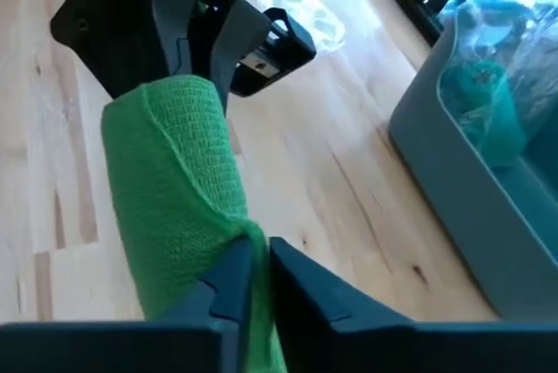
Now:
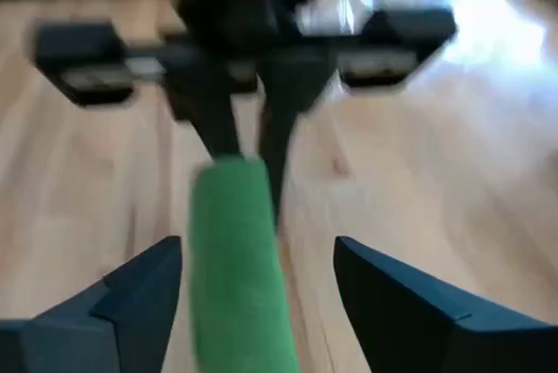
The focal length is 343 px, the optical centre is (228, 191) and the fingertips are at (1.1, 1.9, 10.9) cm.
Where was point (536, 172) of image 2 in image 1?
[367, 141]
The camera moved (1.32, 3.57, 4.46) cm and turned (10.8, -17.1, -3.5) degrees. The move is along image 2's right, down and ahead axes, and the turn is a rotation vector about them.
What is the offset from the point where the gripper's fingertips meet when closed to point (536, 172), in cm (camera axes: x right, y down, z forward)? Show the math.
In image 1: (367, 141)
Lens distortion: small
With the camera's turn undone = (367, 141) rotated by (-10.8, 17.1, 3.5) degrees = (507, 217)
Parallax in y = 217 − 172 = 45 px
Pixels from centre = 217 − 191 = 26 px
Depth = (focal length × move down − pixels from centre × move ahead) / parallax = (343 × 3.57 − 26 × 4.46) / 45 = (1224.51 − 115.96) / 45 = 1108.55 / 45 = 24.6 cm
Right of the camera ≈ 22.4 cm
Down from the camera ≈ -1.3 cm
Offset = (right, down, depth) − fingertips = (22.4, -1.3, 24.6) − (1.1, 1.9, 10.9) = (21.3, -3.2, 13.7) cm
Between the fingers? no
